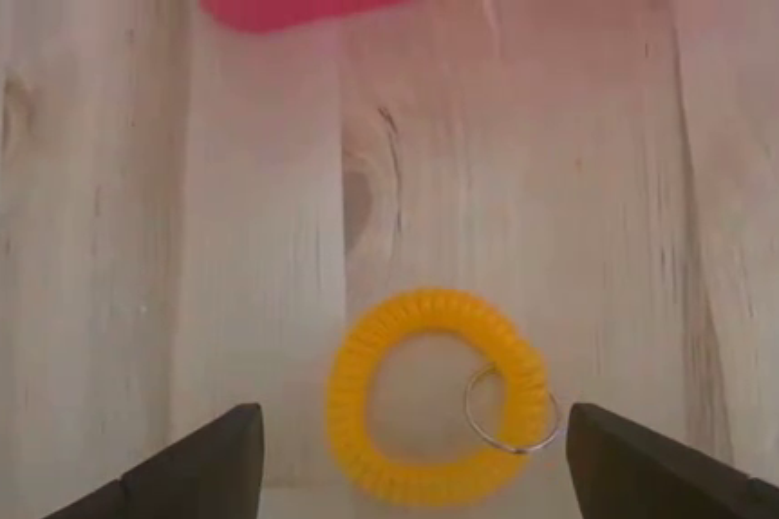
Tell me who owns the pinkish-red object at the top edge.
Can't tell from the photo.
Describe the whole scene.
A yellow-orange coiled ring with a thin metal split ring lies on a pale wooden surface with visible grain and a knot. Two dark gripper jaws reach in from the bottom corners, one on each side of it. Part of a pinkish-red object shows at the top edge.
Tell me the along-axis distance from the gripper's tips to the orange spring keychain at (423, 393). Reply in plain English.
I'd say 3.6 cm.
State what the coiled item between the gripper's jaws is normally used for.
It is normally worn on the wrist to carry keys.
